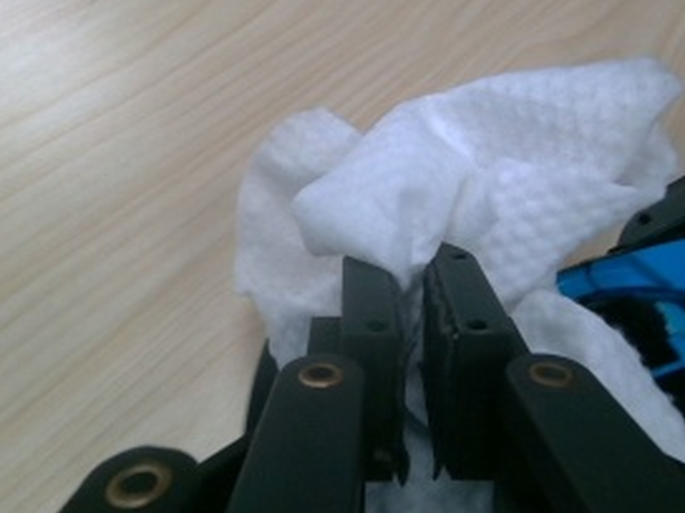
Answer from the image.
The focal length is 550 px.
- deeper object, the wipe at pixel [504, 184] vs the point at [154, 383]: point at [154, 383]
